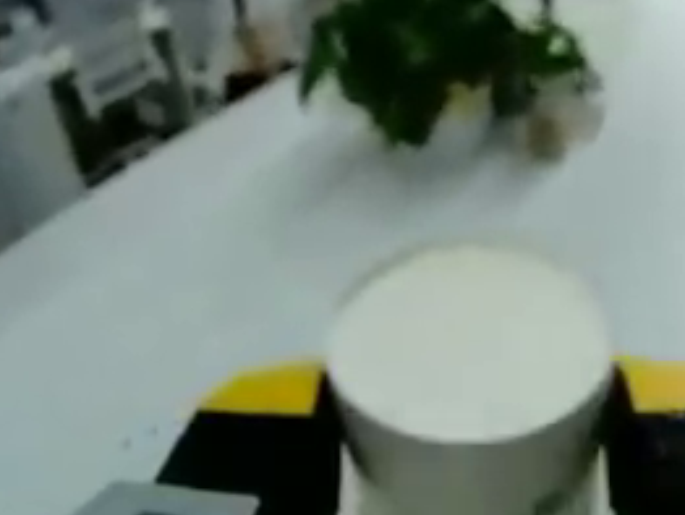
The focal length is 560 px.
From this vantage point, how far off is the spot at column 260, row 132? ~1.061 m
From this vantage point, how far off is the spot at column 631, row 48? ~1.007 m
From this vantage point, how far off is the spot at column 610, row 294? ~0.506 m
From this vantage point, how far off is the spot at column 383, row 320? ~0.102 m
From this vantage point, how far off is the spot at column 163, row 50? ~2.747 m
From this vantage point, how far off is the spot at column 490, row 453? ~0.080 m
